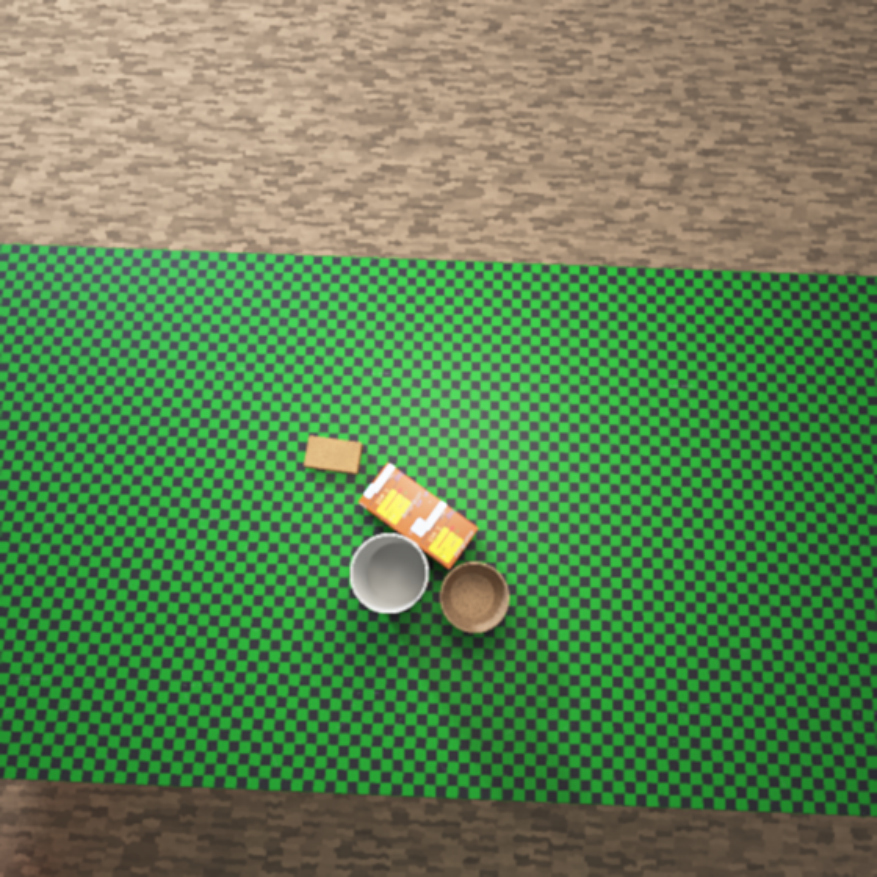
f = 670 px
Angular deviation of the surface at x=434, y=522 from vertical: 90 degrees
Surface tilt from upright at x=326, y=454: 90 degrees
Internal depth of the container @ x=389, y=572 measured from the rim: 16cm
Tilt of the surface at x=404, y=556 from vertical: 89 degrees
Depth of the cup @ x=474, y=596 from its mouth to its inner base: 7cm
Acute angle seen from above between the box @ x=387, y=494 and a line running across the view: 36 degrees
